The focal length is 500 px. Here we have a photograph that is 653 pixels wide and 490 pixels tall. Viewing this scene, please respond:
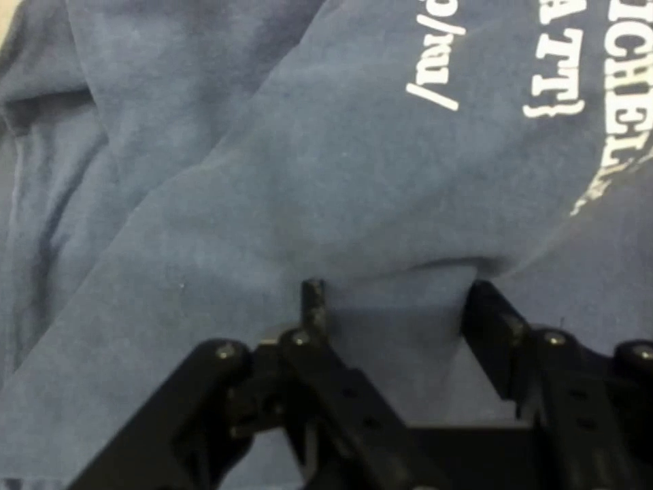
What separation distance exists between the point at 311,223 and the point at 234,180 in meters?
0.029

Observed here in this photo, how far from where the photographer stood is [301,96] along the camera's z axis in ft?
0.485

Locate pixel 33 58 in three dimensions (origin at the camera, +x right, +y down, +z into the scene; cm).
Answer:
(-11.1, -7.1, 18.4)

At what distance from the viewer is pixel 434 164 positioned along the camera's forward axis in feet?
0.456

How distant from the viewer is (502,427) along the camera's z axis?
0.321 ft

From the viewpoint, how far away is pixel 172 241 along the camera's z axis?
163 millimetres

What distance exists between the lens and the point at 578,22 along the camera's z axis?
137mm

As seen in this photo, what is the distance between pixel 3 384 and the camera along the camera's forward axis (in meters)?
0.208

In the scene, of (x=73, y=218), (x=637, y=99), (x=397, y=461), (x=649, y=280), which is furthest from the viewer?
(x=73, y=218)

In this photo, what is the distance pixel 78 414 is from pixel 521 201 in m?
0.169

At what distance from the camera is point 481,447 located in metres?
0.092

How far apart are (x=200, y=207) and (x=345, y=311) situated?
2.26 inches

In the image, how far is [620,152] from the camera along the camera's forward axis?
0.450 feet

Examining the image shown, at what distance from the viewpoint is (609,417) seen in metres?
0.092

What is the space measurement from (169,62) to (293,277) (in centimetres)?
8.6

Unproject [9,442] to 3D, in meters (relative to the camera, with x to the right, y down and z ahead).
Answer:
(-0.124, 0.077, 0.188)

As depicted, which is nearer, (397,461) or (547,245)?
(397,461)

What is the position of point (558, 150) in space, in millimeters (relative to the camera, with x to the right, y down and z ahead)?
(62, -25, 138)

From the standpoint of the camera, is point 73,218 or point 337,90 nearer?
point 337,90

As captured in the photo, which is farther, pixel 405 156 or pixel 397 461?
pixel 405 156

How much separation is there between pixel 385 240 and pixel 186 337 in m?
0.075

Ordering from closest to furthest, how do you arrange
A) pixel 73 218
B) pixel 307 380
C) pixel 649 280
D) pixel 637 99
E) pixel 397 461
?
pixel 397 461 < pixel 307 380 < pixel 637 99 < pixel 649 280 < pixel 73 218

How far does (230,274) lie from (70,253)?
0.082m
